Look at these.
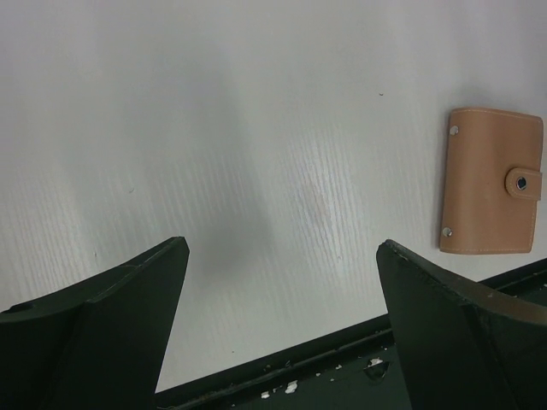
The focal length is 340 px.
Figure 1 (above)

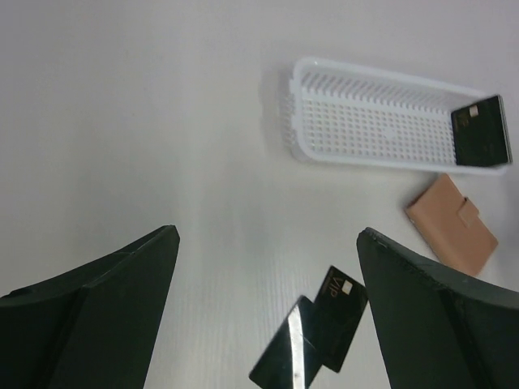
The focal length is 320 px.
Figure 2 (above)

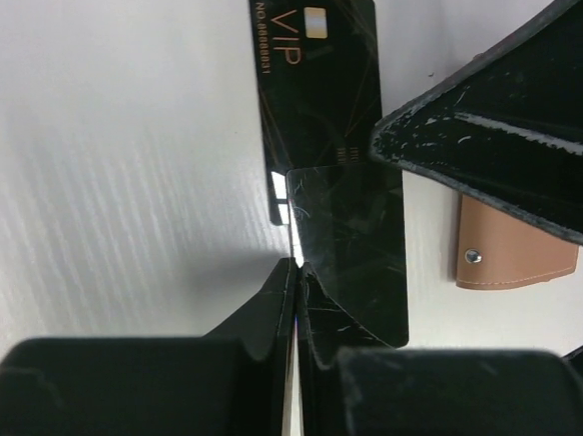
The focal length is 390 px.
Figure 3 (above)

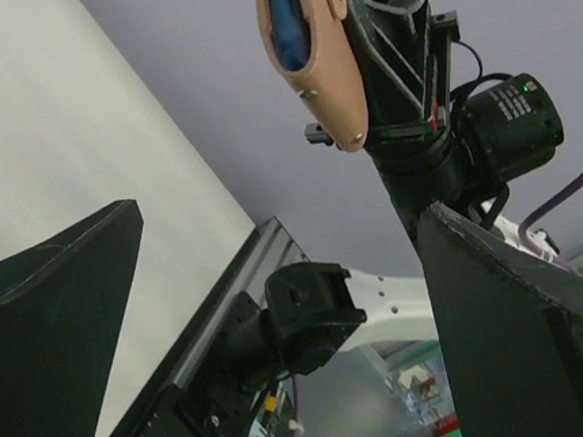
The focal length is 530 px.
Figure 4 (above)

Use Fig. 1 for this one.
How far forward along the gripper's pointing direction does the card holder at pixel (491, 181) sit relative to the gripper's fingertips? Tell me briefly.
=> 8.6 cm from the fingertips.
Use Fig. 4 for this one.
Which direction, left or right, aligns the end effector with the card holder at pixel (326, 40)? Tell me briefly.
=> Right, that's it.
